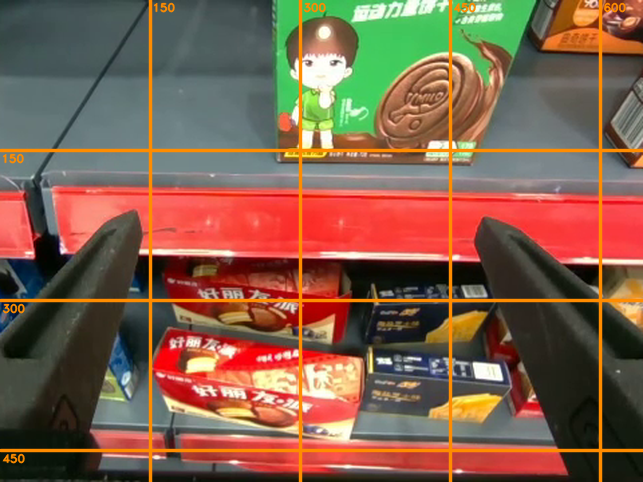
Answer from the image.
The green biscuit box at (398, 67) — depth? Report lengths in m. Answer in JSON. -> {"result_m": 0.211}
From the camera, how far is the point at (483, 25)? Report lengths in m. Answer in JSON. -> {"result_m": 0.200}
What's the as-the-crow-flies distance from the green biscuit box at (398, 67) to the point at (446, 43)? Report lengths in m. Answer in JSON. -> {"result_m": 0.023}
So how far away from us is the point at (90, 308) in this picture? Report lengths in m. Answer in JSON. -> {"result_m": 0.083}
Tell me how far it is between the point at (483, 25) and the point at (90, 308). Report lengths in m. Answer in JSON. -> {"result_m": 0.198}
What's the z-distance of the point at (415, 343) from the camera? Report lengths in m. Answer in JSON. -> {"result_m": 0.625}
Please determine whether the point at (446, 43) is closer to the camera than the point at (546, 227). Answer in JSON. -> {"result": true}
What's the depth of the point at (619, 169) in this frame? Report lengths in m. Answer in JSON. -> {"result_m": 0.255}
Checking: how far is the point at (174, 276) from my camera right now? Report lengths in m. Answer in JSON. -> {"result_m": 0.550}
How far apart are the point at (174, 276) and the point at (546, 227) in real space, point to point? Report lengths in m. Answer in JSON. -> {"result_m": 0.433}
